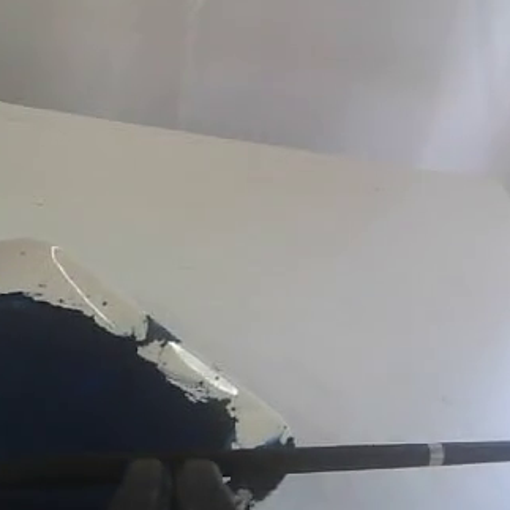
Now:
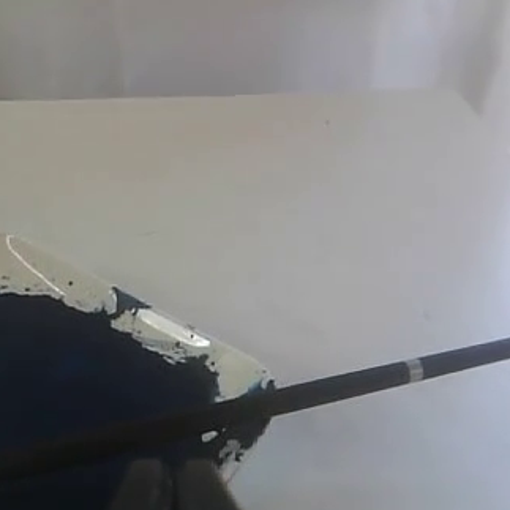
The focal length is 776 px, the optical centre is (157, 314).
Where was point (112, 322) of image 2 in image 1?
[139, 349]
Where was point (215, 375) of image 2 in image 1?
[234, 420]
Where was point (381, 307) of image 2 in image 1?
[404, 383]
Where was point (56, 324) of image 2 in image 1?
[85, 341]
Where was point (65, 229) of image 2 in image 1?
[105, 249]
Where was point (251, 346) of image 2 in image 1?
[272, 399]
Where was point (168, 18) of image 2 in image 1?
[234, 62]
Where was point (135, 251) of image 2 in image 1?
[170, 283]
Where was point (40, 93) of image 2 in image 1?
[96, 111]
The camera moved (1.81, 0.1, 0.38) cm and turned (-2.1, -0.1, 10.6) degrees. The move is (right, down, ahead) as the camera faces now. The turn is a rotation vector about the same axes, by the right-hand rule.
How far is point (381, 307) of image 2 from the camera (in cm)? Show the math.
Match in image 1: (404, 383)
Lens distortion: small
Corrected for the turn = (404, 383) rotated by (2.1, 0.1, -10.6) degrees = (411, 308)
Parallax in x = 411 - 381 = 30 px
Pixels from centre = 411 - 157 = 254 px
Depth = (focal length · move right - pixels from centre · move ahead) / parallax = (776 · 1.81 - 254 · 0.38) / 30 = (1404.56 - 96.52) / 30 = 1308.04 / 30 = 43.6 cm
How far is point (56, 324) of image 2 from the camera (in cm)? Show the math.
Match in image 1: (85, 341)
Lens distortion: small
Corrected for the turn = (85, 341) rotated by (2.1, 0.1, -10.6) degrees = (90, 325)
Parallax in x = 90 - 56 = 34 px
Pixels from centre = 90 - 157 = -67 px
Depth = (focal length · move right - pixels from centre · move ahead) / parallax = (776 · 1.81 - (-67) · 0.38) / 34 = (1404.56 - (-25.46)) / 34 = 1430.02 / 34 = 42.1 cm
